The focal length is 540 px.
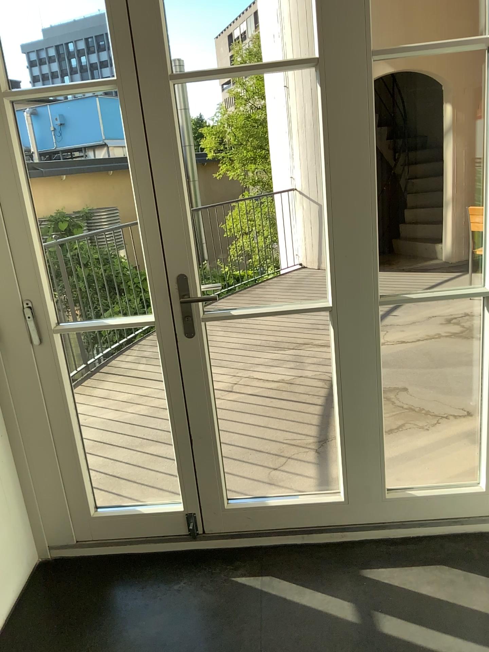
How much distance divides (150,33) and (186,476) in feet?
5.07

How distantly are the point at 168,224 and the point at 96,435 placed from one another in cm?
141

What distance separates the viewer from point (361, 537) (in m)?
2.13

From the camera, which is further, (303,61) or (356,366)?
(356,366)

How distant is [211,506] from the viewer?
2131 millimetres

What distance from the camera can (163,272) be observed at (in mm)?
1868

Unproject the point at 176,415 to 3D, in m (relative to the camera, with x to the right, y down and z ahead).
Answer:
(-0.26, 0.34, 2.02)

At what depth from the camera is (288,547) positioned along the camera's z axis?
2131mm

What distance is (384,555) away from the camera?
2.04 m

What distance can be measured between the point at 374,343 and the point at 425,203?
2686 mm

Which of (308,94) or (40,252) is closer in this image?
(308,94)

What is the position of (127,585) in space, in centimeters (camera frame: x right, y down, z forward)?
(-44, 97, 202)

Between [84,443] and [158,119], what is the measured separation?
1263mm

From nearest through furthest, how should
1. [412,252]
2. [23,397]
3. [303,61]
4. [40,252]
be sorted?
[303,61] < [40,252] < [23,397] < [412,252]

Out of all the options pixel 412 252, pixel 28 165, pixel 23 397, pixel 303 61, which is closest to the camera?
pixel 303 61

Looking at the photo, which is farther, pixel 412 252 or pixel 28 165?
pixel 412 252

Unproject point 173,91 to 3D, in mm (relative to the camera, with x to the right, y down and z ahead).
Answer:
(-227, -730, 1706)

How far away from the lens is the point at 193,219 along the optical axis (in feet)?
6.08

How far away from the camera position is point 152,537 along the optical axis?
2.18m

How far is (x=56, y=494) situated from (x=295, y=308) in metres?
1.19

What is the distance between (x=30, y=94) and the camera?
1725 mm

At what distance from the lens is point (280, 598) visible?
188cm

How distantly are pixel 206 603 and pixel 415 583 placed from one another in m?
0.73
